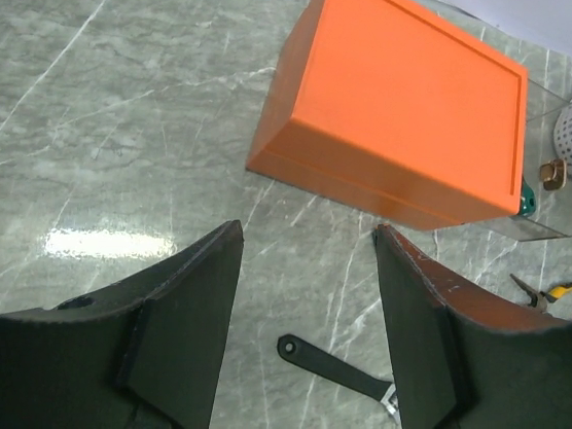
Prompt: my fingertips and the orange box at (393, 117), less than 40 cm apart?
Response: yep

